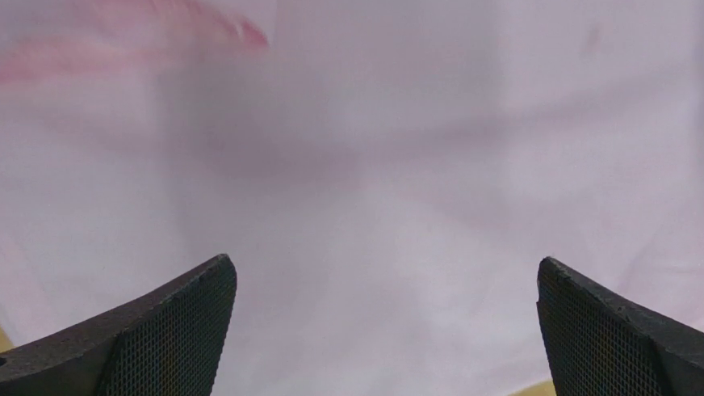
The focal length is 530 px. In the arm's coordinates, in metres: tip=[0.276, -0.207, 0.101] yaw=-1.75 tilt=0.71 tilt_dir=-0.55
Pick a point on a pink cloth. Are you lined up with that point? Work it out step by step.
Pink cloth: pixel (579, 85)
Spot straight below the gripper: (326, 200)
Offset right in the picture ≈ 0.127 m
Offset up in the picture ≈ 0.051 m
Picture right, in the arm's axes = (cos(yaw), sin(yaw)) = (cos(-1.75), sin(-1.75)) = (-0.178, -0.984)
Picture up, in the arm's axes = (-sin(yaw), cos(yaw)) = (0.984, -0.178)
Move = offset right × picture right + offset up × picture up = 0.127 × (-0.178, -0.984) + 0.051 × (0.984, -0.178) = (0.028, -0.134) m
New position = tip + move = (0.276, -0.207) + (0.028, -0.134) = (0.304, -0.341) m
Distance to move = √(0.028² + (-0.134)²) = 0.137 m
Lined up (within 0.02 m)? 0.137 ≥ 0.02, so no
